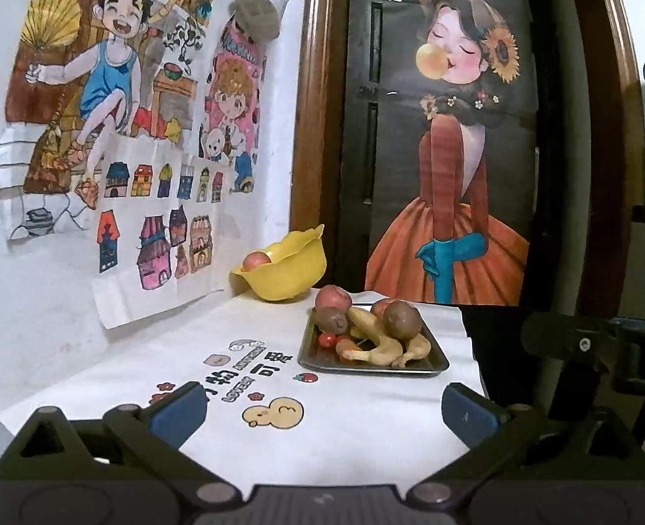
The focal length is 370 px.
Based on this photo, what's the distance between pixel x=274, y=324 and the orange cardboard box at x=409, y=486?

There isn't an orange cardboard box in this view.

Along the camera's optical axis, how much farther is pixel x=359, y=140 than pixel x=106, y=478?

by 1056 mm

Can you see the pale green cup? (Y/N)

N.

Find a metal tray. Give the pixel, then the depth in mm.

x=436, y=364, 473 mm

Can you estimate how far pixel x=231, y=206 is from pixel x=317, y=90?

Best guess: 392 mm.

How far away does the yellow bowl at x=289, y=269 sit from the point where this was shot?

I'd say 725 mm.

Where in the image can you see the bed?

This photo doesn't show any bed.

